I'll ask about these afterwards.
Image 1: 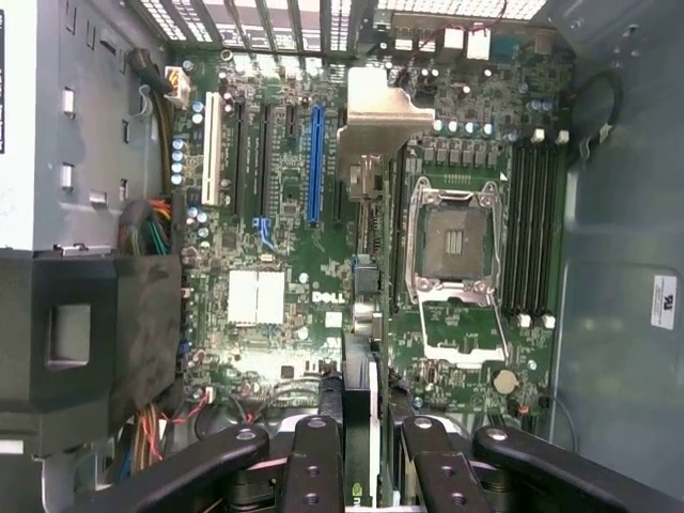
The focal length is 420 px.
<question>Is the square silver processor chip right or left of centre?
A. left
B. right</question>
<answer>B.</answer>
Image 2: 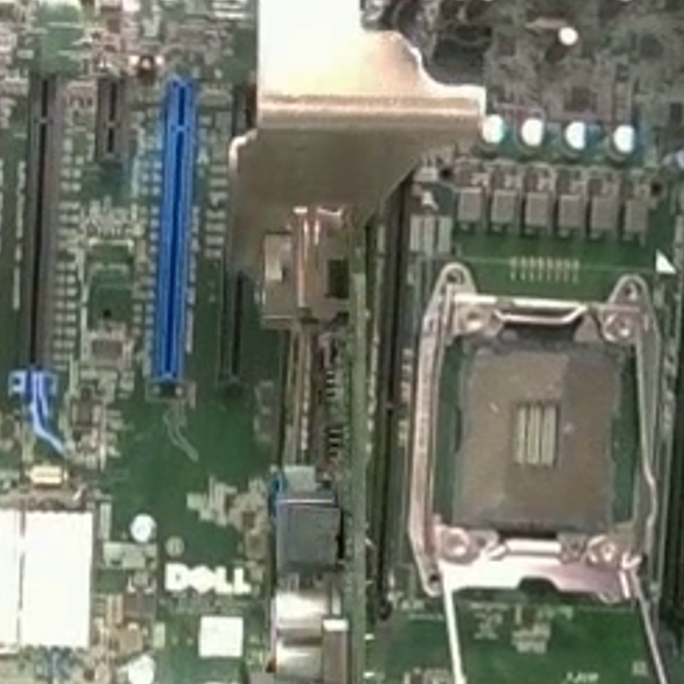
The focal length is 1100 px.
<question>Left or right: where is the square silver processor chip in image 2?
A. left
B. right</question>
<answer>B.</answer>
